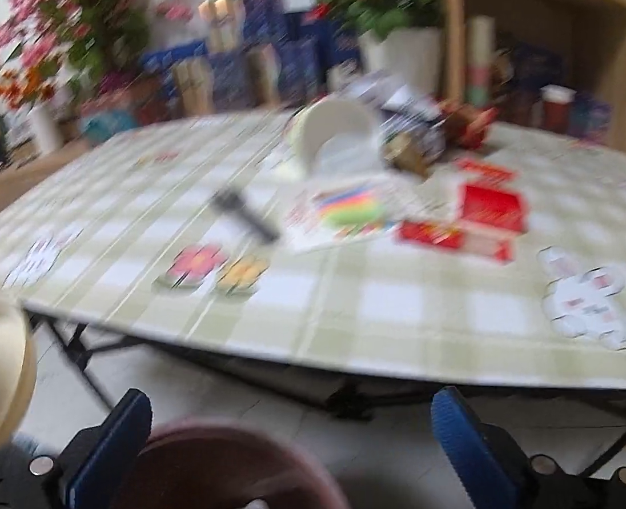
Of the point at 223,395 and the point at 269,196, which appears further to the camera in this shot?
the point at 223,395

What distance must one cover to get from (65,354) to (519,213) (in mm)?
571

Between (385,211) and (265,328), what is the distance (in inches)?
5.38

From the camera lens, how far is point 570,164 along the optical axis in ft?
1.33

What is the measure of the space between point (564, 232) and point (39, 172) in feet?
4.32

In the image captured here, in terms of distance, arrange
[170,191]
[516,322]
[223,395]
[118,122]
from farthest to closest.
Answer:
[118,122]
[223,395]
[170,191]
[516,322]

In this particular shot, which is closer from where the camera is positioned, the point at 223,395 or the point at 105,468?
the point at 105,468

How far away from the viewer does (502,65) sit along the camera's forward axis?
26.52 inches

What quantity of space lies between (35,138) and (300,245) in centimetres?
131.1

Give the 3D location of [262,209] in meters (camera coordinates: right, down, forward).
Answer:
(-0.044, -0.039, 0.304)

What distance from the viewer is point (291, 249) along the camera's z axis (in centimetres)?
25.1

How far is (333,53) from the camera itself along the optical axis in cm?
82.4

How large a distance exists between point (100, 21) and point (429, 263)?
118.4 centimetres

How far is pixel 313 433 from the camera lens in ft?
2.02

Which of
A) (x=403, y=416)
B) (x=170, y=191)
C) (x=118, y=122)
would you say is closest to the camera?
(x=170, y=191)

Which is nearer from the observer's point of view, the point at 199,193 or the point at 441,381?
the point at 441,381

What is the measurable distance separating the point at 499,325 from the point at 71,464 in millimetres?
203

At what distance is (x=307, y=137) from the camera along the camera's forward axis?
0.30 m

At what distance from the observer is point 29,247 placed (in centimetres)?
30.6

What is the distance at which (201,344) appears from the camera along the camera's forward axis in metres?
0.18

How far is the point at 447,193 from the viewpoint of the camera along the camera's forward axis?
1.030 ft

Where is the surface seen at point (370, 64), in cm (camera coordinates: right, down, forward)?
(12.0, -39.1, 63.9)

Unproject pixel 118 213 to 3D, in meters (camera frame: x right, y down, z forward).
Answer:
(-0.208, -0.049, 0.337)
